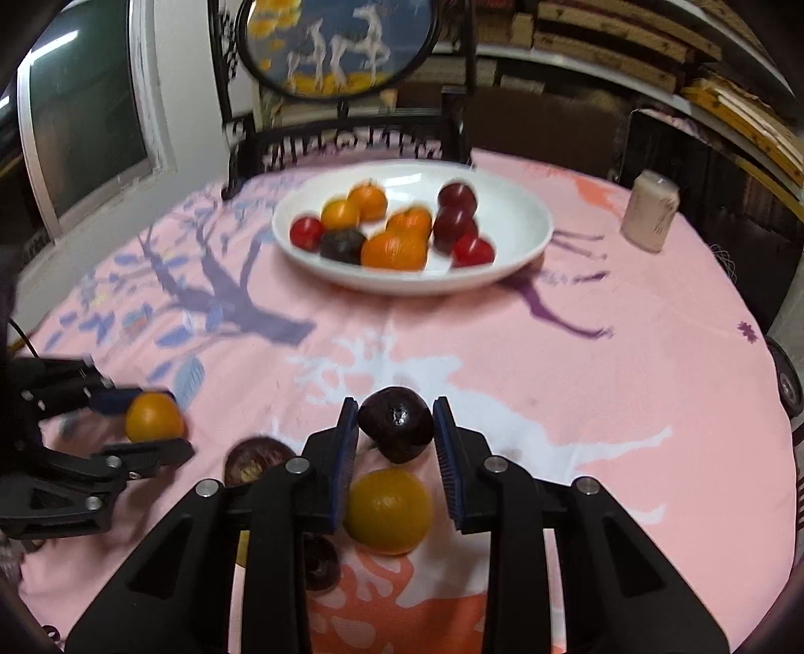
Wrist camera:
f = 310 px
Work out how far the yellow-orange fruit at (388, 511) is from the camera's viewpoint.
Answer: Close to 9.6 cm.
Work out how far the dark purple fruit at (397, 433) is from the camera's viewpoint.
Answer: Close to 11.5 cm.
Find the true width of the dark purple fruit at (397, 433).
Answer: roughly 2.6 cm
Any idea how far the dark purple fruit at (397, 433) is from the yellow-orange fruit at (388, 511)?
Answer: Just about 3.1 cm.
